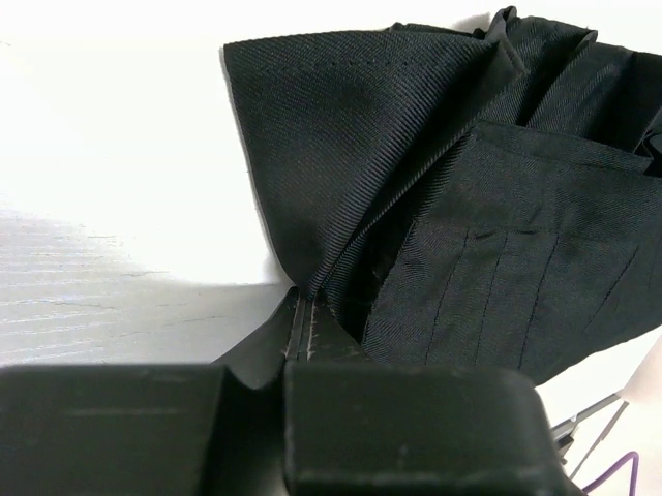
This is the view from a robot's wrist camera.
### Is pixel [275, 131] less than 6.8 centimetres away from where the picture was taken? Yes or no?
No

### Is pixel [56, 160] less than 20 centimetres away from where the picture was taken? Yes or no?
Yes

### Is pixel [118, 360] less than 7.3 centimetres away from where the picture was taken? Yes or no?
No

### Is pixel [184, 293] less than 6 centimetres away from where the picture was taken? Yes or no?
No

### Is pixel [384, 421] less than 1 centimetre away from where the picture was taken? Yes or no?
No

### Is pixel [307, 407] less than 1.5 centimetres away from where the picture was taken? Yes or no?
No

